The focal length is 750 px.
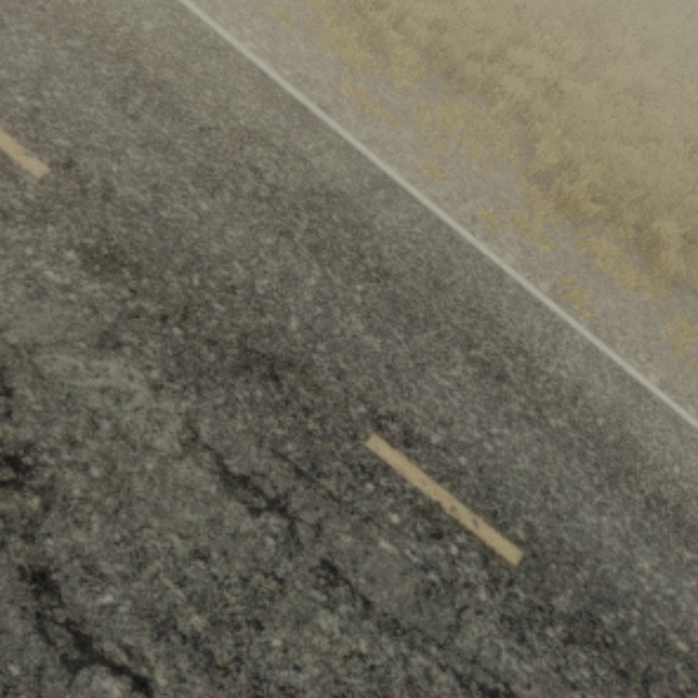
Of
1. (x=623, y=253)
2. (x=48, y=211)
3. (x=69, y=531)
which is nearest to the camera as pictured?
(x=69, y=531)

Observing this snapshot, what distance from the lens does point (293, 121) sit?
8.70 meters

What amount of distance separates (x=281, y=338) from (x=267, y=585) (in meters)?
2.27

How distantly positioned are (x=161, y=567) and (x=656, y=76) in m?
12.8

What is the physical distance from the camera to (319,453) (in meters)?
6.02

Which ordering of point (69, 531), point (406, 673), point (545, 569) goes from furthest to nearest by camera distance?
point (545, 569) → point (406, 673) → point (69, 531)

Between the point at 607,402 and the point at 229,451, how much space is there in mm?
4715

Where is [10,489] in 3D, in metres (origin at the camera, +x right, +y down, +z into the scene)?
(-2.20, 0.91, 4.58)

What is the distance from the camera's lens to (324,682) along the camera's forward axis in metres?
4.91

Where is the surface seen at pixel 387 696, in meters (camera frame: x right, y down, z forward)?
(0.27, 2.46, 5.08)

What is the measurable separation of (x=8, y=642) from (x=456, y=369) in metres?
4.85

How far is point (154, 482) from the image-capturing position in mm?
5125

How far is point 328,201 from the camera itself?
8.12 meters

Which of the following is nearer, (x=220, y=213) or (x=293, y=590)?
(x=293, y=590)

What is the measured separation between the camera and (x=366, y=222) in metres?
8.25

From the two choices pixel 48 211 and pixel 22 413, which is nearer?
pixel 22 413

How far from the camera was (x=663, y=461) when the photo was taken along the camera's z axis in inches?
335

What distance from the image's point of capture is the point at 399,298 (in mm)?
7757

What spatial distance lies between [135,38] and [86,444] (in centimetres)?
484

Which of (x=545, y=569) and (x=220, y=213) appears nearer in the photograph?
(x=545, y=569)

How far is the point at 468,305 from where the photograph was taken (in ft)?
27.3

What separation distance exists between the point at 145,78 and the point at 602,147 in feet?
24.4

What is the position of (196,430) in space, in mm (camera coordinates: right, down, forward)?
(-1160, 625, 5556)
